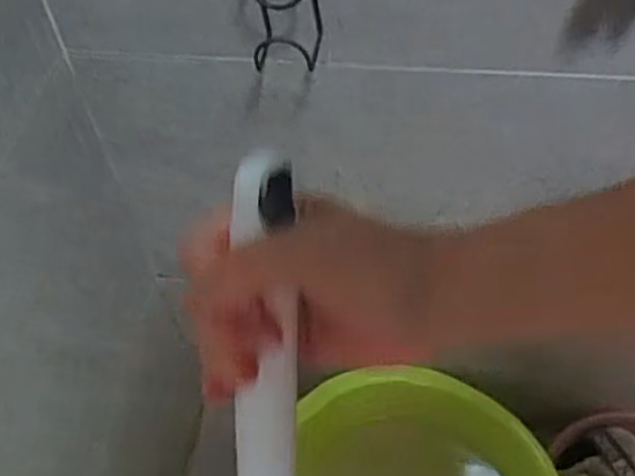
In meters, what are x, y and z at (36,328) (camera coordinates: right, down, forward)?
(-0.284, 0.091, 0.743)

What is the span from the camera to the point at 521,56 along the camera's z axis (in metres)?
0.659

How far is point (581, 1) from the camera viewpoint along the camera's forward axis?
0.607 meters

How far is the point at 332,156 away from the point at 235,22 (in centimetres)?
18.6

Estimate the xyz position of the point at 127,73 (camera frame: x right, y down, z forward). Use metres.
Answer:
(-0.195, -0.171, 0.741)

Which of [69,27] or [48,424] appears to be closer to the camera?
[69,27]

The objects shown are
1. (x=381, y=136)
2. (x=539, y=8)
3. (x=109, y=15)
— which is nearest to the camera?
(x=539, y=8)

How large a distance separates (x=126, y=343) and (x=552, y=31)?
2.061 ft

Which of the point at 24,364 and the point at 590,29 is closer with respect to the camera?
the point at 590,29

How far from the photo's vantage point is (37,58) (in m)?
0.688

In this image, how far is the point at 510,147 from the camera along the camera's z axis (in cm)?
75.8

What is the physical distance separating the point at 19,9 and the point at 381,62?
335 mm

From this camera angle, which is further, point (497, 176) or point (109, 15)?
point (497, 176)

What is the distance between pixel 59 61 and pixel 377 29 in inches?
12.77

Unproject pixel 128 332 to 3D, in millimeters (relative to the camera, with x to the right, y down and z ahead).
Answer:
(-238, 118, 927)

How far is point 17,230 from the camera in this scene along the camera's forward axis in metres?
0.683

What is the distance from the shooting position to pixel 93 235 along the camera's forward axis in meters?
0.823

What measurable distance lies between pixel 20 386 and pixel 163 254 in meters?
0.259

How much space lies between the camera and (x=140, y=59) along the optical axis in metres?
0.723

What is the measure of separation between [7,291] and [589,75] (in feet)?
1.907

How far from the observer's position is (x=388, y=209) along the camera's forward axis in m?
0.835

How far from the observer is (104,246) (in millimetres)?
848

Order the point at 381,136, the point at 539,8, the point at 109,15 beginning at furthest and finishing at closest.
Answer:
the point at 381,136 > the point at 109,15 > the point at 539,8
